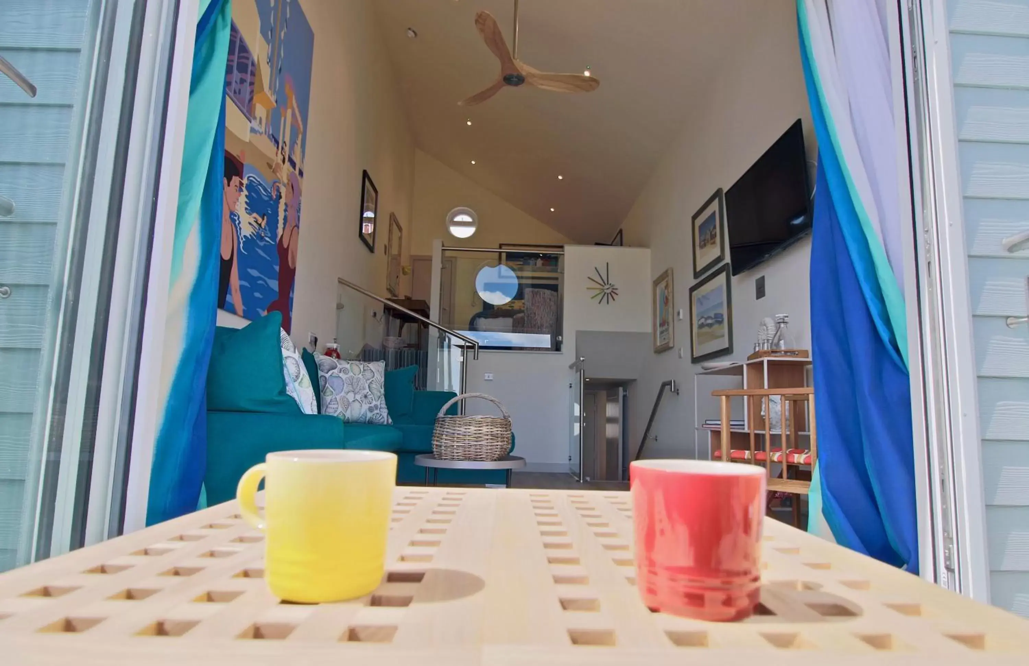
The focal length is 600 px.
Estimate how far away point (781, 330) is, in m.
3.27
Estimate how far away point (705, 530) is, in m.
0.39
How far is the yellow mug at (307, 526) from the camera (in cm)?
39.4
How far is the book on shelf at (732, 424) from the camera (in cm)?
348.8
